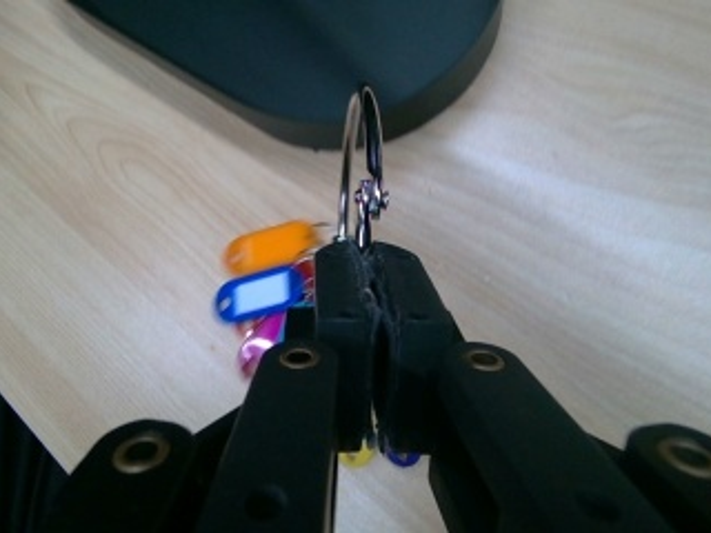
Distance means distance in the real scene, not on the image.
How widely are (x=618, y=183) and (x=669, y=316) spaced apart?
58 millimetres

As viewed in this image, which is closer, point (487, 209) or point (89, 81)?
point (487, 209)

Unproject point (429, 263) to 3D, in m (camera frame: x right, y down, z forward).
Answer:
(0.033, -0.001, 0.220)

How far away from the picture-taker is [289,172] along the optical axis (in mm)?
242

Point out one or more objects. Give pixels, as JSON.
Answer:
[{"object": "ring", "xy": [361, 167]}]

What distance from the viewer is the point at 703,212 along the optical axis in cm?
20.3

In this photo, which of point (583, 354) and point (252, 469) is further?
point (583, 354)

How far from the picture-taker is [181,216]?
0.249 m

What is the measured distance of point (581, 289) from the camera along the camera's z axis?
206 millimetres

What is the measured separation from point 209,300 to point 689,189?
0.217m

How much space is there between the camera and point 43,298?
255mm

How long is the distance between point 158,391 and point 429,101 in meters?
0.187

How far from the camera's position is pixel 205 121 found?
0.258m

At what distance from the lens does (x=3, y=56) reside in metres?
0.298

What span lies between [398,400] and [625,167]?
0.185m

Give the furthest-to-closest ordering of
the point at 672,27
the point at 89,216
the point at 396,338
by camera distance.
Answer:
1. the point at 89,216
2. the point at 672,27
3. the point at 396,338

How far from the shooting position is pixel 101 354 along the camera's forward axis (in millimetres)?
241

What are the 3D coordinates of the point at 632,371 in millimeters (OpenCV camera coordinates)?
(108, 42, 196)
